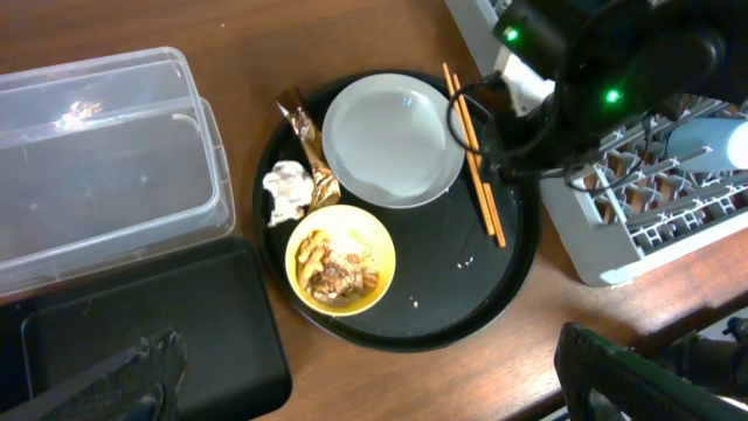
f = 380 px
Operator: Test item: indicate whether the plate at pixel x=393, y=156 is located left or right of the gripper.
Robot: right
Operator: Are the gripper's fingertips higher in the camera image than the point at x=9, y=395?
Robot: yes
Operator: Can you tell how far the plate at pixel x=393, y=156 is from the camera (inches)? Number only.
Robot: 19.9
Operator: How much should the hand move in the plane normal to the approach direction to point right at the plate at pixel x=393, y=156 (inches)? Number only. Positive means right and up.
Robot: (0.9, -3.3)
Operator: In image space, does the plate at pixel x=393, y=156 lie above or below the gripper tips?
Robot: above
